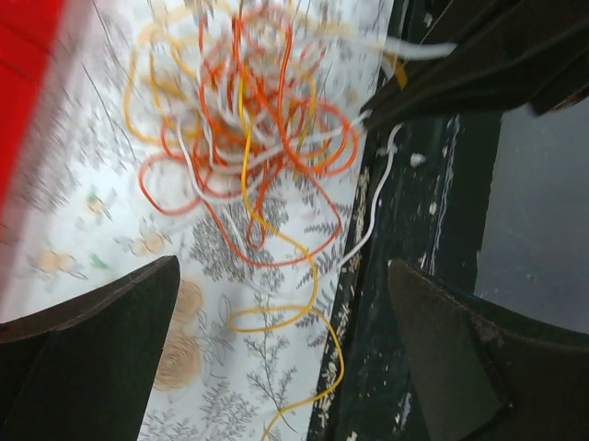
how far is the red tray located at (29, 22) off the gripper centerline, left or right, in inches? My estimate is 4.9 in to the left.
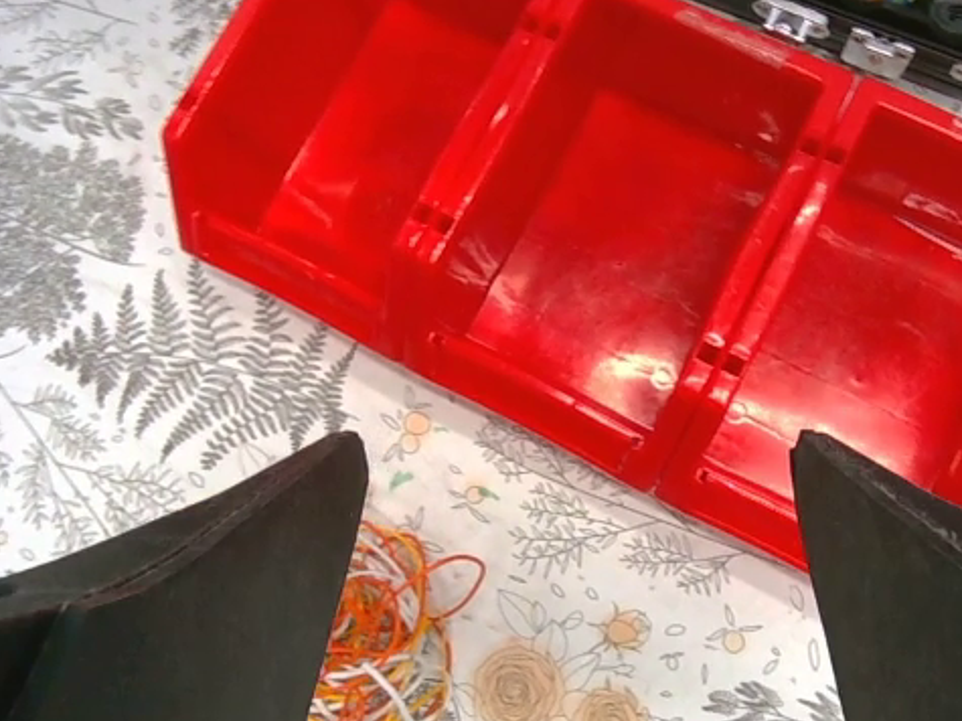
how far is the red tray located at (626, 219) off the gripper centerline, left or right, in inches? My estimate is 0.8 in to the right.
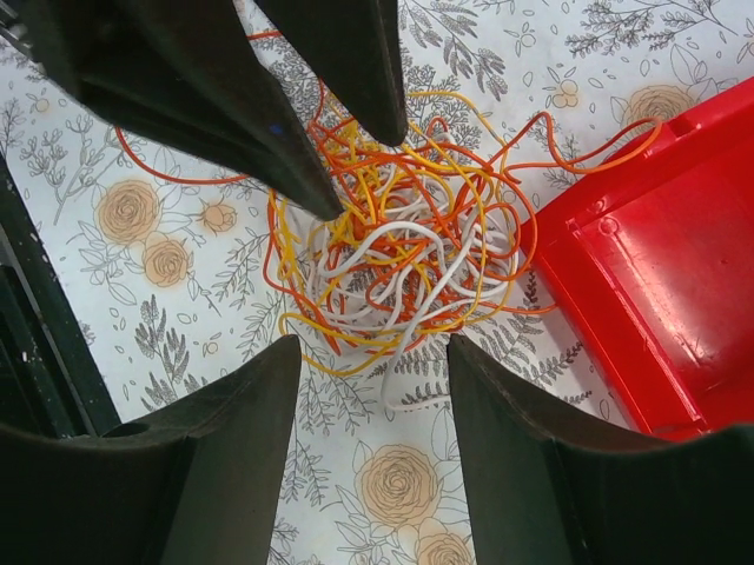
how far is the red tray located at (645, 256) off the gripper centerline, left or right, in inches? My estimate is 5.4 in to the right.
